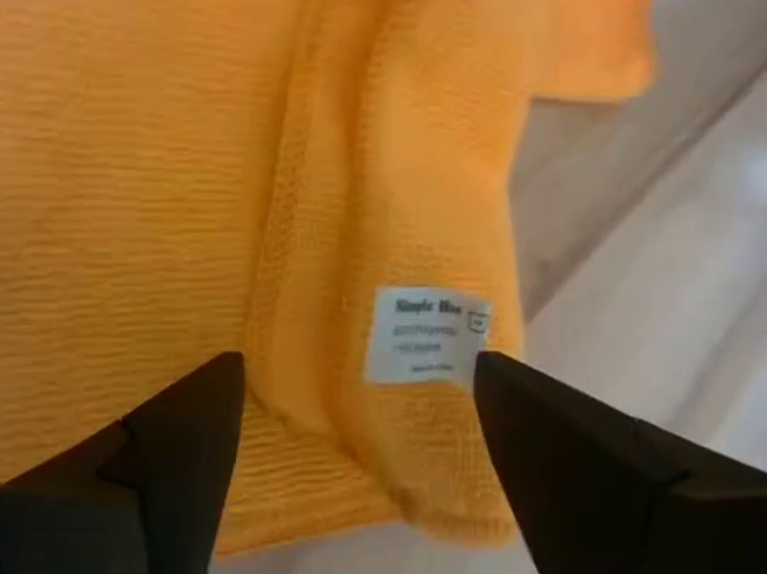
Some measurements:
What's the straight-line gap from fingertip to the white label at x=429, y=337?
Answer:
0.7 inches.
